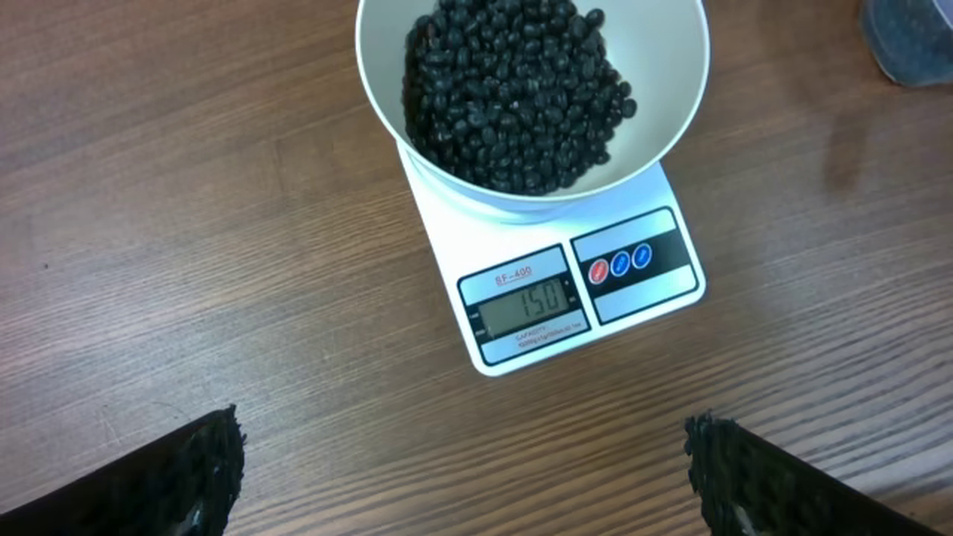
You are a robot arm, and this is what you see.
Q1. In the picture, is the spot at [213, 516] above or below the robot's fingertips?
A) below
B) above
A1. A)

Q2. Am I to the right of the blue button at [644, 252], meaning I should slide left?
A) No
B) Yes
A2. A)

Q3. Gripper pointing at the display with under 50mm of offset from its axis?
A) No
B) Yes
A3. A)

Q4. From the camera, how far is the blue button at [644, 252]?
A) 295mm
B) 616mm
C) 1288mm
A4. A)

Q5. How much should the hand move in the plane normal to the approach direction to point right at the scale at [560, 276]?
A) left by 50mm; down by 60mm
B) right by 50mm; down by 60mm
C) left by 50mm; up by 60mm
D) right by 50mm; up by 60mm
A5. B)

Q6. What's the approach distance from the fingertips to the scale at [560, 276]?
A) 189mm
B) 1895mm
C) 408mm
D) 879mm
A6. A)

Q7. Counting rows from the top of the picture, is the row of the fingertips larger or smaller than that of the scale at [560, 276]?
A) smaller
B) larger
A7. B)

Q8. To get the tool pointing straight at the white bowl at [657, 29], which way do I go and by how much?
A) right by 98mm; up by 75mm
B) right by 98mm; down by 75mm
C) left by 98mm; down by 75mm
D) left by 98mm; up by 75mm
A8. A)

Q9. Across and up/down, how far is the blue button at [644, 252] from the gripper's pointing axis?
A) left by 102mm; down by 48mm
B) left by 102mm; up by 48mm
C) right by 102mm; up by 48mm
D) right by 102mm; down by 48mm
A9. D)

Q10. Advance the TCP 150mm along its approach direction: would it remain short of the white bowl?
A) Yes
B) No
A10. A)

